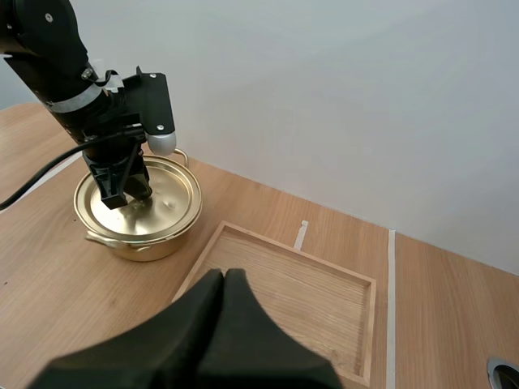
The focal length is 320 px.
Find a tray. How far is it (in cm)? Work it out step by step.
Pixel: (321, 303)
Opposite edges: (202, 253), (372, 339)
Size in pixels = sqrt((372 - 202)^2 + (339 - 253)^2) = 191 px
True size: about 25.7 cm
Depth = focal length * true size / size in pixels = 320 * 25.7 / 191 = 43.1 cm
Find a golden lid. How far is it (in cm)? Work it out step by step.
Pixel: (156, 219)
Opposite edges: (82, 221), (198, 183)
Size in pixels = sqrt((198 - 82)^2 + (221 - 183)^2) = 122 px
True size: about 16.5 cm
Depth = focal length * true size / size in pixels = 320 * 16.5 / 122 = 43.3 cm
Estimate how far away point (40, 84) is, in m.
0.263
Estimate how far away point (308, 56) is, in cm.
44.9
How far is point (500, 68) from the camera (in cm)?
38.6
